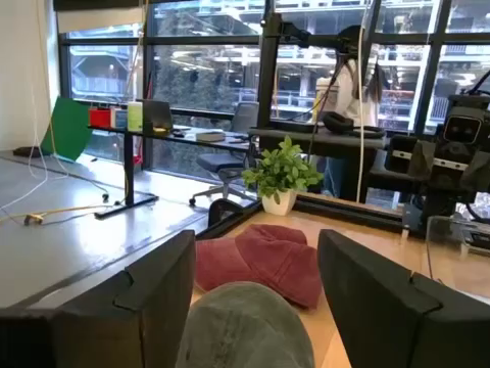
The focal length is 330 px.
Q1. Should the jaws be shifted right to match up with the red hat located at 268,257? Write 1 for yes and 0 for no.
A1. 1

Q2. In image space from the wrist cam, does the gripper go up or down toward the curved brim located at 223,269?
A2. Down.

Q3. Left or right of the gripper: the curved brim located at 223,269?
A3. Left.

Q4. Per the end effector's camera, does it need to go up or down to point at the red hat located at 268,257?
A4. Down.

